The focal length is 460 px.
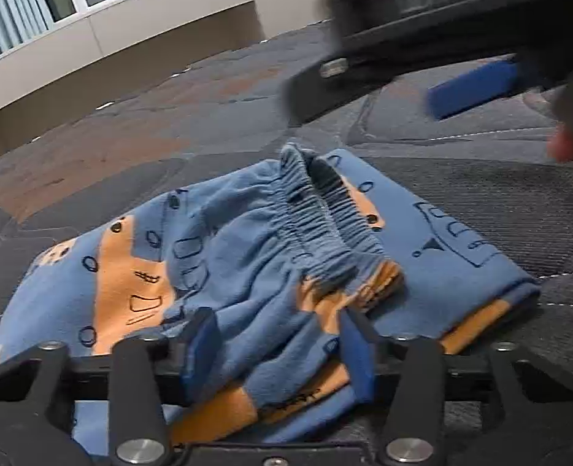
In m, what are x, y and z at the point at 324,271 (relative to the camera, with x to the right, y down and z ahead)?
(0.015, 0.015, 0.179)

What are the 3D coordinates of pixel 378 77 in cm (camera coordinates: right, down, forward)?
(2.7, -4.5, 12.6)

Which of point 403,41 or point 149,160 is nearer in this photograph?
point 403,41

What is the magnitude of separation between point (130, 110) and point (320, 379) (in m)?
0.95

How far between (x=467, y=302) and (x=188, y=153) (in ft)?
1.33

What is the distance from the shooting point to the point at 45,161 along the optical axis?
810 millimetres

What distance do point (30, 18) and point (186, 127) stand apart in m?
1.83

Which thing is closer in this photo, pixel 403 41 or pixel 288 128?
pixel 403 41

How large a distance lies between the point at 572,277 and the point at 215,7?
1.85m

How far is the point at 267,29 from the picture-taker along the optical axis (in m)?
1.81

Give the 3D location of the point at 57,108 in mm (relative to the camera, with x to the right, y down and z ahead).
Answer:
(-1087, -578, 1929)

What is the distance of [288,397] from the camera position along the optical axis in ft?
0.49

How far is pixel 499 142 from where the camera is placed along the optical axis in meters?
0.29

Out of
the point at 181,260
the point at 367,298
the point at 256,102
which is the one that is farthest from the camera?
the point at 256,102

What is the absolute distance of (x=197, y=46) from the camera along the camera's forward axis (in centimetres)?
206.0

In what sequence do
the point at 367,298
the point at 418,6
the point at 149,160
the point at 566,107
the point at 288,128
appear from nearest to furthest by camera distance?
1. the point at 418,6
2. the point at 566,107
3. the point at 367,298
4. the point at 288,128
5. the point at 149,160

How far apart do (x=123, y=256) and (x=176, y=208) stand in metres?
0.04

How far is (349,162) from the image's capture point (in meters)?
0.28

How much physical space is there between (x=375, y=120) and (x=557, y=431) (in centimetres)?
38.7

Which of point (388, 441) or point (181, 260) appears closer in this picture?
point (388, 441)

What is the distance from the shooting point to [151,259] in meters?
0.21

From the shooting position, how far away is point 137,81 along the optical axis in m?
2.03

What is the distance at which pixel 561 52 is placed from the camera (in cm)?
11.6
